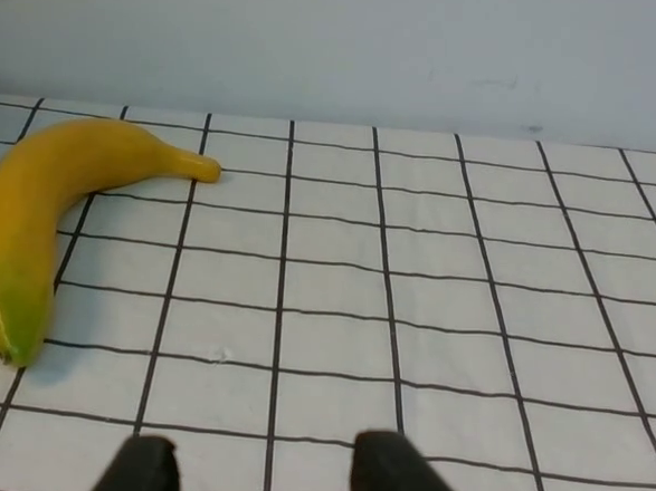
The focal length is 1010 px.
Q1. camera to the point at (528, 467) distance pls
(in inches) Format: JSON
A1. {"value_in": 14.7}

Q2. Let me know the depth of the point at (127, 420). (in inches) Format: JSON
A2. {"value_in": 14.4}

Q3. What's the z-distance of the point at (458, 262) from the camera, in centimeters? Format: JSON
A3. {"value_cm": 48.7}

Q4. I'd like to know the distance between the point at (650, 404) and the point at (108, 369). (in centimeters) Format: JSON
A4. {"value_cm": 21.4}

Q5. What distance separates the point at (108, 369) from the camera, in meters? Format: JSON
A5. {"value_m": 0.386}

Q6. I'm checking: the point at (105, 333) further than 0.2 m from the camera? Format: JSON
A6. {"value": true}

